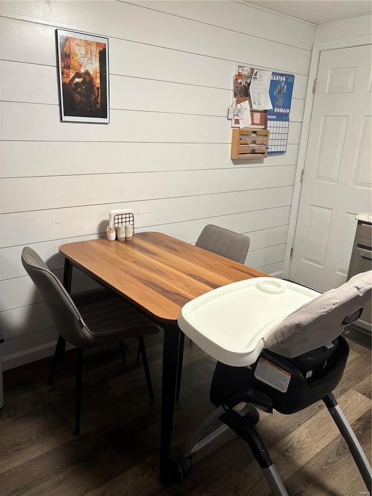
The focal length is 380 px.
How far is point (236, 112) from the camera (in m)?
2.799
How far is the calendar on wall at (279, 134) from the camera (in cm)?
315.2
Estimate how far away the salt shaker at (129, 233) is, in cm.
231.4
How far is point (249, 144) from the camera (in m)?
2.936
